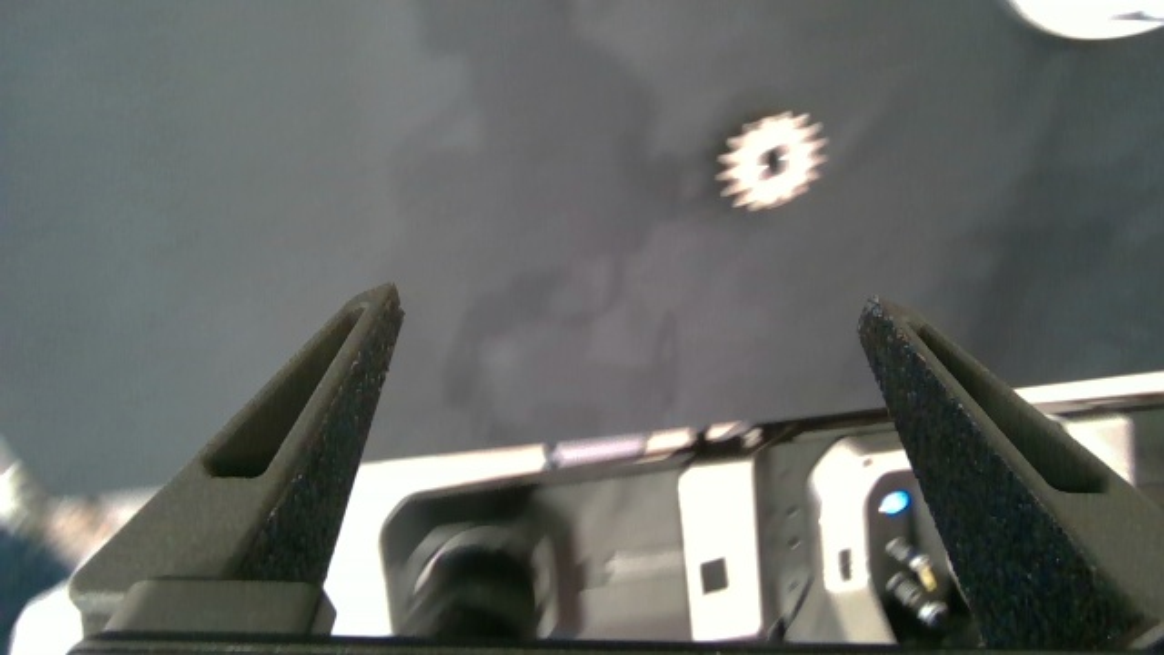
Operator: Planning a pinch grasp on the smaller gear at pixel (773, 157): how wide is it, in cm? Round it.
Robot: 4 cm
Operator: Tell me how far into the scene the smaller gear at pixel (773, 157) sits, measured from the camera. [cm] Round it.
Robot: I'd say 27 cm.
